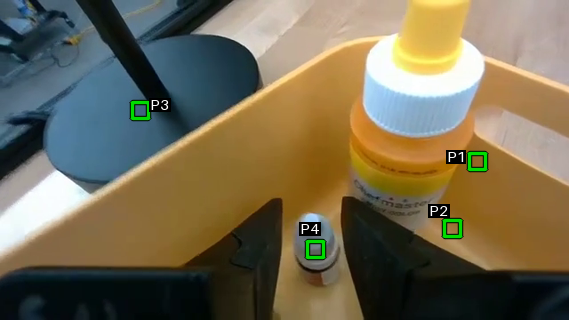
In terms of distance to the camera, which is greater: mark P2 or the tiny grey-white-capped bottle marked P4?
Mark P2.
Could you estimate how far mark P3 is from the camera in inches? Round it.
8 inches.
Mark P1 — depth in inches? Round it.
4 inches.
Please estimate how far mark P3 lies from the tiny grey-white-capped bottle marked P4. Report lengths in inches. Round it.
6 inches.
